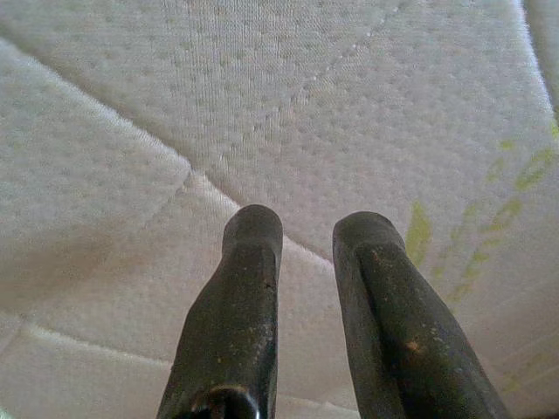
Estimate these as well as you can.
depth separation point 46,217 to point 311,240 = 1.4 in
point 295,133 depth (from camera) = 5.0 in
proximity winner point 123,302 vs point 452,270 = point 123,302
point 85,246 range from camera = 5.4 in
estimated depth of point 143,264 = 5.9 in
